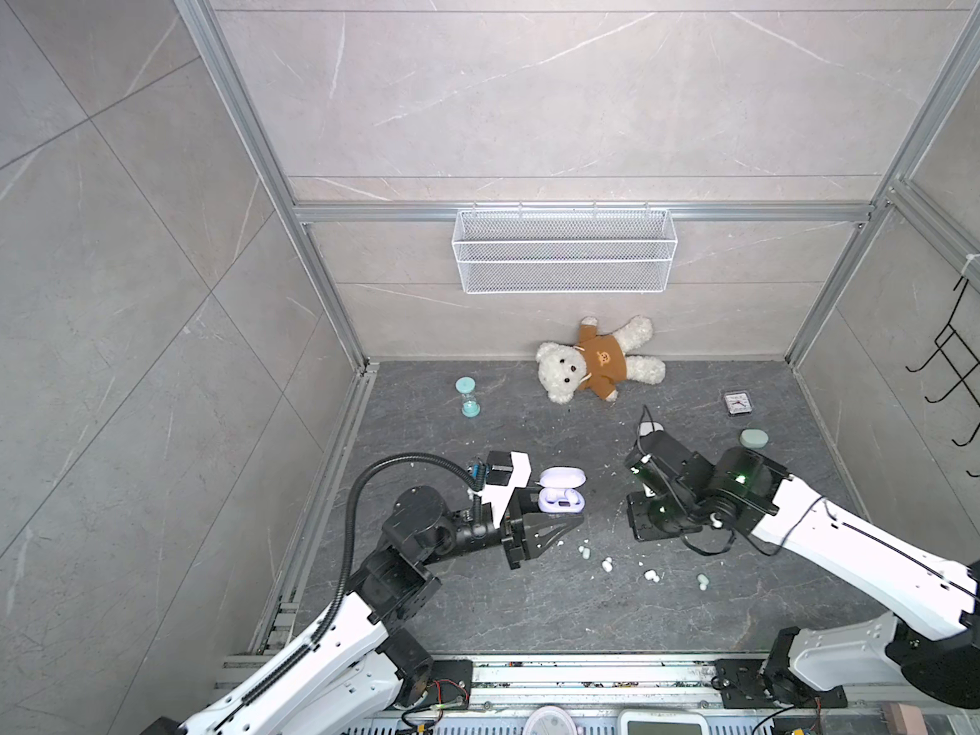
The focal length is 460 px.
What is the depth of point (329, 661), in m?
0.465
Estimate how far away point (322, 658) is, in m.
0.464
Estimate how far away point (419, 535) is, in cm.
49.1
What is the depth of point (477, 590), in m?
0.849
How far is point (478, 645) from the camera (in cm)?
79.3
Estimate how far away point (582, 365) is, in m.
1.100
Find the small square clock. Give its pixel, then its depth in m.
(737, 402), 1.115 m
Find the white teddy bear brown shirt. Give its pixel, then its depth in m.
(598, 362), 1.128 m
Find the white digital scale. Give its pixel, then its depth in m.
(658, 729), 0.676 m
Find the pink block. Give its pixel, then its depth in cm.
(905, 720), 69.9 cm
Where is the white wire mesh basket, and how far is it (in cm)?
(492, 258), 102.1 cm
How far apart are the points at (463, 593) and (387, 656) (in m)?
0.209
